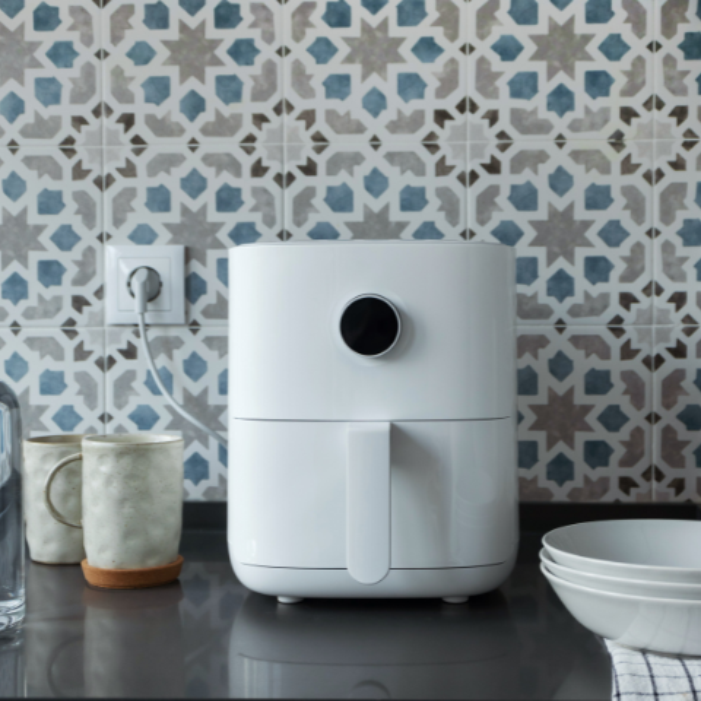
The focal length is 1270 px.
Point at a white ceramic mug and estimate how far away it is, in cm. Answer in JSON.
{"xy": [127, 500], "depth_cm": 110.1}
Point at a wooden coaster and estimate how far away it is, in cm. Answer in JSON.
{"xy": [132, 576], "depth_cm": 110.7}
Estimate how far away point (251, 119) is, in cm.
129.3
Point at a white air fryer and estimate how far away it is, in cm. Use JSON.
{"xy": [371, 419], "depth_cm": 103.1}
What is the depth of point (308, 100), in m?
1.29
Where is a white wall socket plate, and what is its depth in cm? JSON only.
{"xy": [167, 275], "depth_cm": 129.1}
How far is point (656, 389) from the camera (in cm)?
128.3
